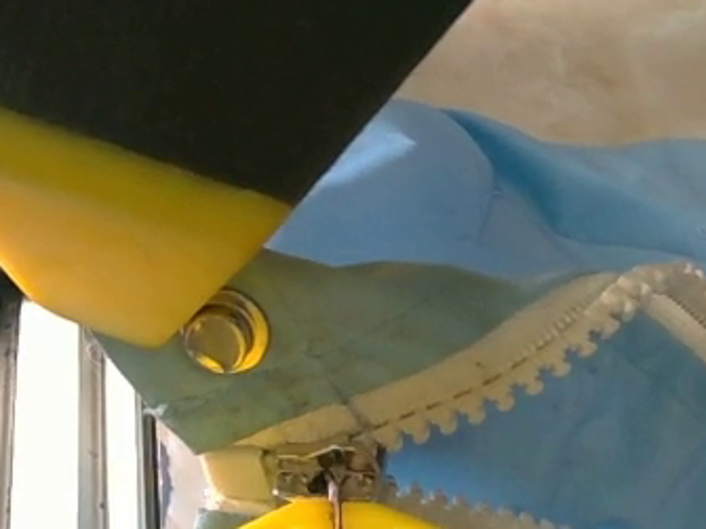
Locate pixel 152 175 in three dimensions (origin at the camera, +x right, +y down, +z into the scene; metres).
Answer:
(-0.015, -0.007, 0.061)

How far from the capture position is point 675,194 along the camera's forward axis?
29.4cm

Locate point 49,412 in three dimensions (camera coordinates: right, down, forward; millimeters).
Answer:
(-99, 48, 269)

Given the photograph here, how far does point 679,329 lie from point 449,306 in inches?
1.42

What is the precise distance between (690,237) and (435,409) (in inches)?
8.40

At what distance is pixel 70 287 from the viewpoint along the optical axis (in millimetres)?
81

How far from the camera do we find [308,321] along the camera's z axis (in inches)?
3.70

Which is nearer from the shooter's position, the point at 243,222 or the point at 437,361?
the point at 243,222

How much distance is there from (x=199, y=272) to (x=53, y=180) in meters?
0.014

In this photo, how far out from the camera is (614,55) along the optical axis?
359 millimetres

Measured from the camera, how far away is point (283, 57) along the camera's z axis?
56mm

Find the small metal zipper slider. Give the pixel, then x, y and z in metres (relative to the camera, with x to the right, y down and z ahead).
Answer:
(325, 471), at (-0.003, 0.024, 0.099)

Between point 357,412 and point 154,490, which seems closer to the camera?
point 357,412

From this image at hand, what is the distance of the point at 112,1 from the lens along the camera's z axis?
55mm

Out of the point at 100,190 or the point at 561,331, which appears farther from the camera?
the point at 561,331

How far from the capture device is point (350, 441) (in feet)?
0.323

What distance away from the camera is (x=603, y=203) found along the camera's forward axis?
0.281 meters

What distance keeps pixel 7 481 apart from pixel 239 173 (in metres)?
0.232
